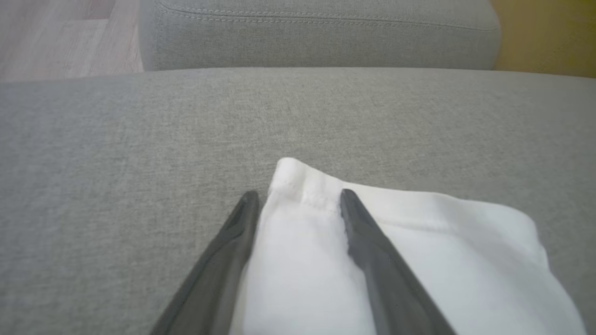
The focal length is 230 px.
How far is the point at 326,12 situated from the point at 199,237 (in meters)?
0.297

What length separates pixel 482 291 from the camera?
84 mm

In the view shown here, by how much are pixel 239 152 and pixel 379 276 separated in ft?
0.258

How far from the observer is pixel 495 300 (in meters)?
0.081

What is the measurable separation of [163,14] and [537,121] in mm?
361

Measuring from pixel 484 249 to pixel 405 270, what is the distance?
2.23 inches

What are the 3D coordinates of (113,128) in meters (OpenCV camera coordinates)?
(-0.094, -0.025, 0.112)

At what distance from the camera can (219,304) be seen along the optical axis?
0.214 ft

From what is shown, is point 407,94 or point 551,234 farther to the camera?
point 407,94

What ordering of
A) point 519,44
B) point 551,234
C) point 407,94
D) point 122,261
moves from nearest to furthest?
point 122,261 → point 551,234 → point 407,94 → point 519,44

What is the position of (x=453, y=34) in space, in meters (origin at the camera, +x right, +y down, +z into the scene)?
(0.229, -0.211, 0.324)

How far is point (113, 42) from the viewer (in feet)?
2.203

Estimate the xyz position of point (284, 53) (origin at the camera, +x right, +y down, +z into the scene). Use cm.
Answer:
(-1.7, -15.4, 28.0)

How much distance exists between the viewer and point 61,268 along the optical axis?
0.078 metres

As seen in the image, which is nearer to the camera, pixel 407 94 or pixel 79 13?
pixel 407 94

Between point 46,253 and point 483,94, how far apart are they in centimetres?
26.3

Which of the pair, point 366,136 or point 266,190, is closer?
point 266,190

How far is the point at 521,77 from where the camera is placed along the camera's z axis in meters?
0.189

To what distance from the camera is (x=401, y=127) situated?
0.442ft

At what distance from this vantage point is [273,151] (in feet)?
0.364

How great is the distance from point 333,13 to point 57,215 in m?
0.317

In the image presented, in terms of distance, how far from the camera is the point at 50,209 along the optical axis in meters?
0.088

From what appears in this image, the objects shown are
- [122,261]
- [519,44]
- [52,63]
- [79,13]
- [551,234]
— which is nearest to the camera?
[122,261]
